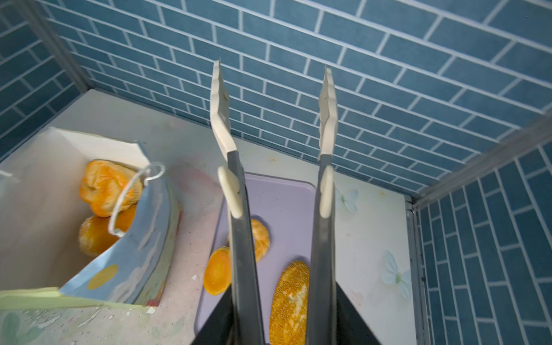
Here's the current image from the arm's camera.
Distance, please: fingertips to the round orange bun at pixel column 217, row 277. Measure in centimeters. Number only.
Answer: 36.9
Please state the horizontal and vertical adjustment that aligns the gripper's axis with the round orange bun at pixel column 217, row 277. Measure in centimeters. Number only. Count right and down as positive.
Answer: [-13.0, 26.7]
